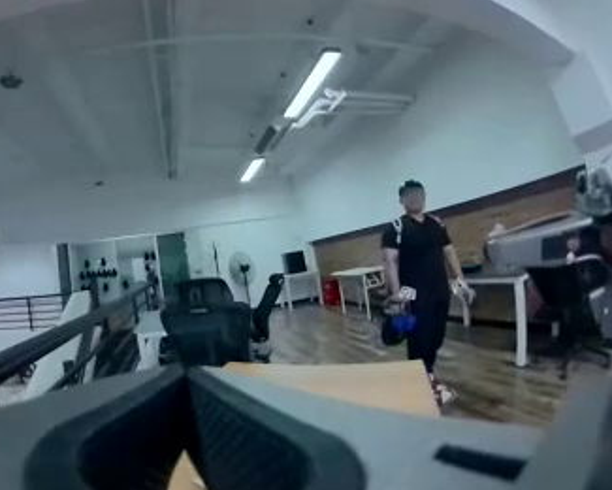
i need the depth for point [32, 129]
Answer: 231.4 cm
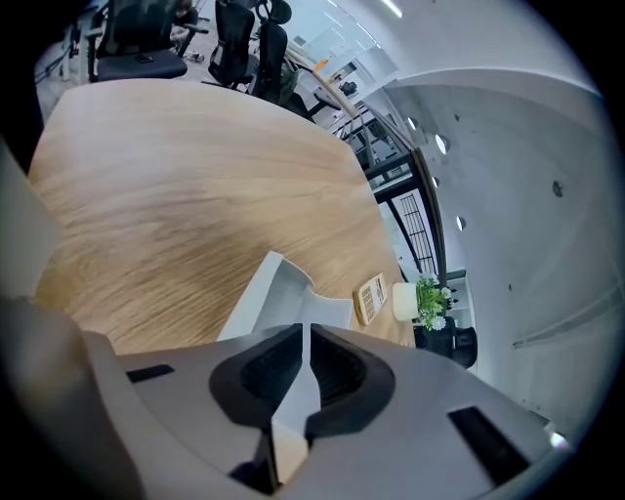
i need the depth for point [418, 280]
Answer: 41.3 cm
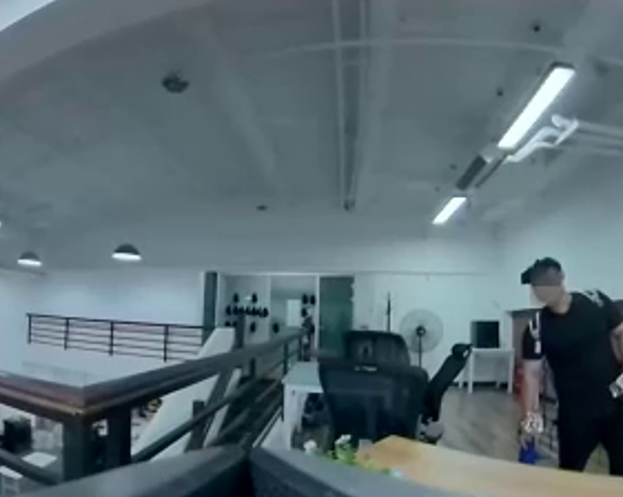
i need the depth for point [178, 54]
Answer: 259.8 cm
